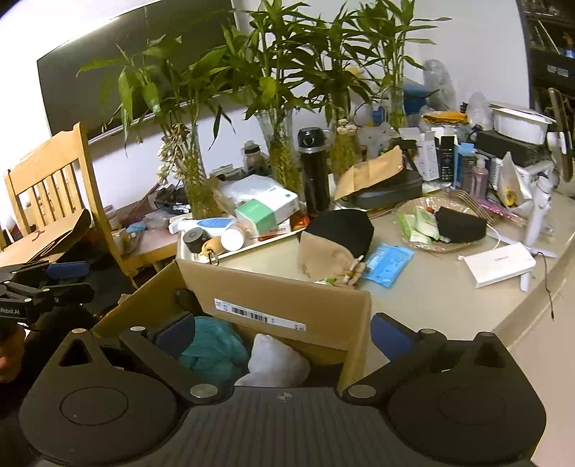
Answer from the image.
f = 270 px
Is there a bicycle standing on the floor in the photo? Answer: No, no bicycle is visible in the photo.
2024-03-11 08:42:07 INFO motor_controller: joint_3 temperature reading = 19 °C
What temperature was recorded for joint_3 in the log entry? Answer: The recorded temperature for joint_3 was 19 °C.
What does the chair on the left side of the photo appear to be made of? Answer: The chair appears to be made of wood.
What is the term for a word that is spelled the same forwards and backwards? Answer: Such a word is called a palindrome.
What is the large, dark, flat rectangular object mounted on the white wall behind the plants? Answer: A wall-mounted screen, apparently a television.
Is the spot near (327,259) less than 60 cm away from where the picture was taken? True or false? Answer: True.
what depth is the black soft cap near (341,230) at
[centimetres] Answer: 48.6
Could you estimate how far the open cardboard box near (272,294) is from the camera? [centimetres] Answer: 29.4
